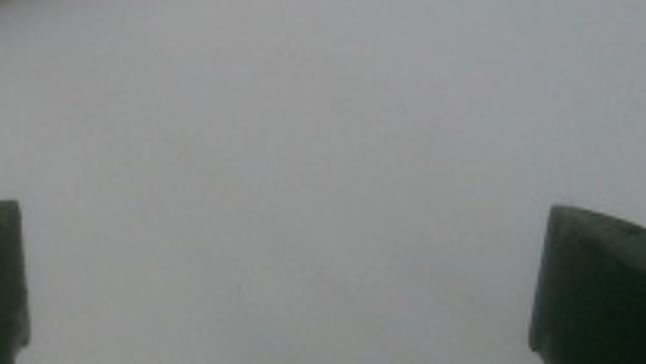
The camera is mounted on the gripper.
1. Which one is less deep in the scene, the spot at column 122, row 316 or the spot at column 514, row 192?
The spot at column 122, row 316.
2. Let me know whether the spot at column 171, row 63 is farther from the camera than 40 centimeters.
No.
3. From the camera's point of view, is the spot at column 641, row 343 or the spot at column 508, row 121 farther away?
The spot at column 508, row 121.
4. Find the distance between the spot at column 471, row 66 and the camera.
30.4 centimeters.
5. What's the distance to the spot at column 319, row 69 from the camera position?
29.7 centimeters.
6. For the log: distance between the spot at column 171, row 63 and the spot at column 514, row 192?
15.2 centimeters.
